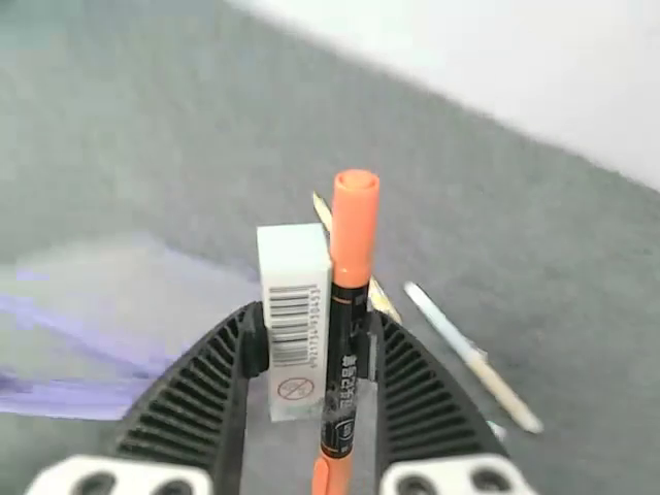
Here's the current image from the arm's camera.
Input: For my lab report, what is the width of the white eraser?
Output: 1.7 cm.
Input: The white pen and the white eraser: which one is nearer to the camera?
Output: The white eraser.
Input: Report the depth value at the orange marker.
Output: 11.1 cm.
